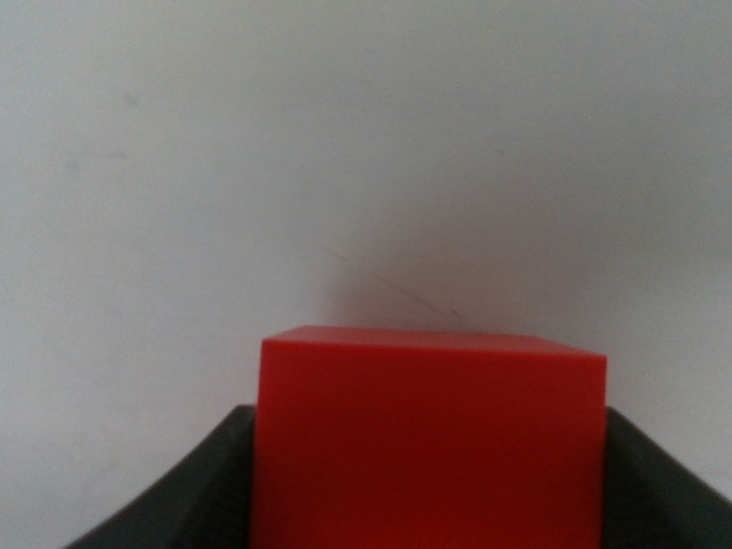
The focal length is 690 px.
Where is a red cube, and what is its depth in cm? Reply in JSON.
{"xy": [429, 429], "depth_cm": 10.4}
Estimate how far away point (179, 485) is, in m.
0.088
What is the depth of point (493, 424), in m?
0.104
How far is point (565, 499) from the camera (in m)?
0.103
